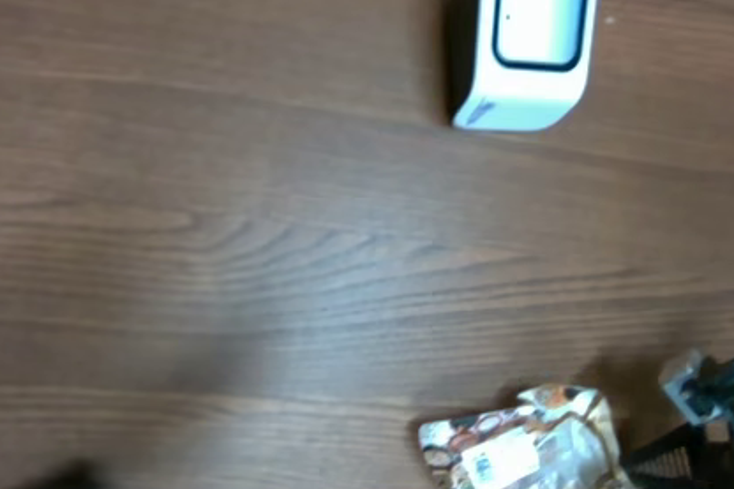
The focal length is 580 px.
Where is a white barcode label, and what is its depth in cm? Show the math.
Location: (503, 458)
Edge pixels: (468, 475), (535, 448)
Apparent size = √((535 - 468)² + (475 - 448)²) = 72 px
Actual size ≈ 5.3 cm
Distance from the camera = focal length × actual size / apparent size = 580 × 5.3 / 72 = 42.7 cm
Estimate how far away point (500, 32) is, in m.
0.388
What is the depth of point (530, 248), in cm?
46.5
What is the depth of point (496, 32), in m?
0.387
